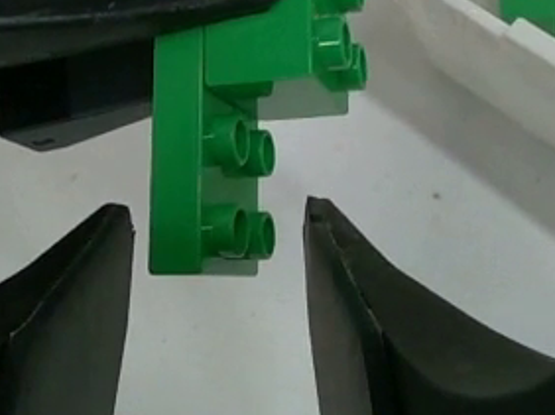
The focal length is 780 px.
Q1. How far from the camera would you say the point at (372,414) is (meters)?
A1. 0.072 m

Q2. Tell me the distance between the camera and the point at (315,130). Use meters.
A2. 0.325 m

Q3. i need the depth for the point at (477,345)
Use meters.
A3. 0.083 m

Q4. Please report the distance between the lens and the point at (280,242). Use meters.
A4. 0.318 m

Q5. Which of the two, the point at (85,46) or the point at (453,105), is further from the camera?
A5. the point at (453,105)

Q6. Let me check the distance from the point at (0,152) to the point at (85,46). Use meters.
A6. 0.259 m

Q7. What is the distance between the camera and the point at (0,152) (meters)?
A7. 0.372 m

